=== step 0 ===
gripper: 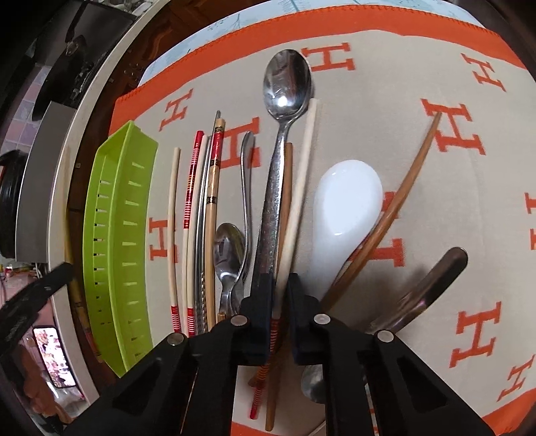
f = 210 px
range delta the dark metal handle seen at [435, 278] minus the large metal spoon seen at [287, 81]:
-5.1cm
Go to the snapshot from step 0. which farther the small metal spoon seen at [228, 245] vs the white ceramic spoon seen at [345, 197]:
the small metal spoon
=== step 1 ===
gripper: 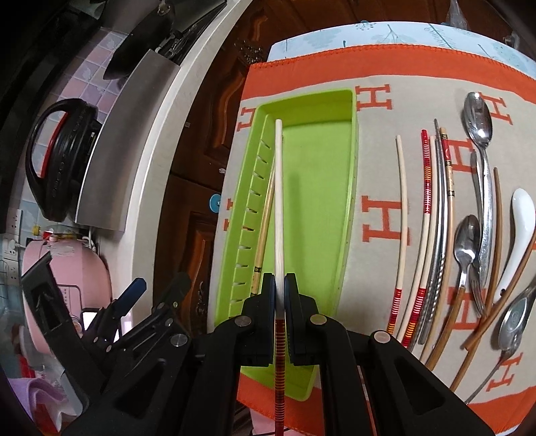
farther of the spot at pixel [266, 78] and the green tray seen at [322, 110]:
the spot at pixel [266, 78]
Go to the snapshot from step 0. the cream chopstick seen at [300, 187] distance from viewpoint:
12.9cm
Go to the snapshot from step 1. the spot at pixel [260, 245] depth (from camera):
23.0cm
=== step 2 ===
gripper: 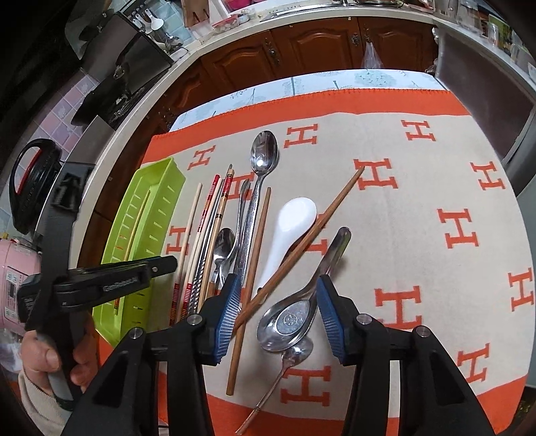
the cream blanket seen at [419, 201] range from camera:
18.1cm
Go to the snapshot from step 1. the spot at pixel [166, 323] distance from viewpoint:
11.6cm
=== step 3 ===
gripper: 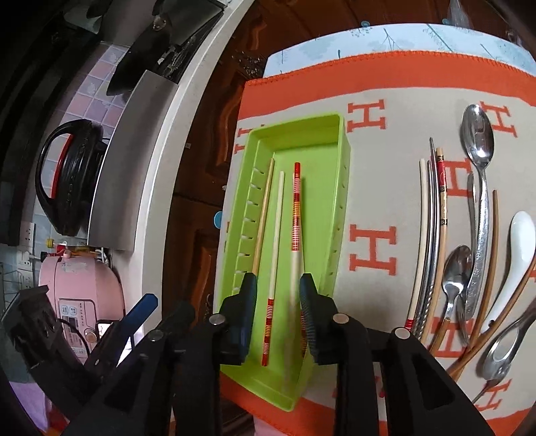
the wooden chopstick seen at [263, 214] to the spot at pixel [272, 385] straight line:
20.7cm
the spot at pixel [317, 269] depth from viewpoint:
20.5cm
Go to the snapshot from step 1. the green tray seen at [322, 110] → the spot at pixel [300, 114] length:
2.6cm
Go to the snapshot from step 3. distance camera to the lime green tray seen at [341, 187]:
17.2cm
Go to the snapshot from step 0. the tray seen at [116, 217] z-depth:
15.1cm
